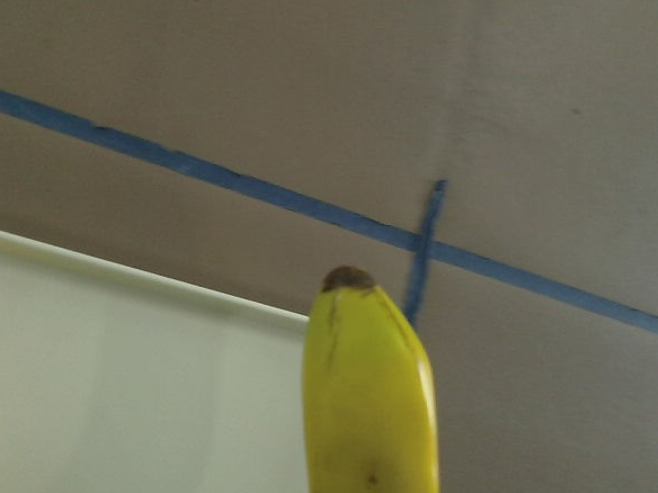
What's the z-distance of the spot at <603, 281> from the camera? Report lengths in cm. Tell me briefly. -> The z-distance from the camera to the spot at <603, 281> is 31.4 centimeters.
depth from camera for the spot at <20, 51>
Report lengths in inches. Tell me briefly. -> Along the camera's viewing axis, the spot at <20, 51> is 9.4 inches out.
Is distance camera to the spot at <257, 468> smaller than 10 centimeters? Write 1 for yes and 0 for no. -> 0
